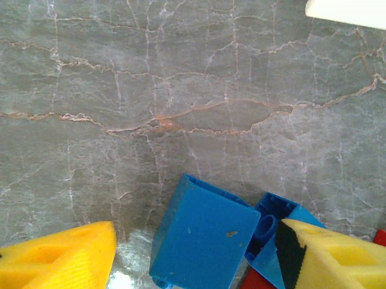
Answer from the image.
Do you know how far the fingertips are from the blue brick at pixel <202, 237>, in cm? Close to 0.5 cm.
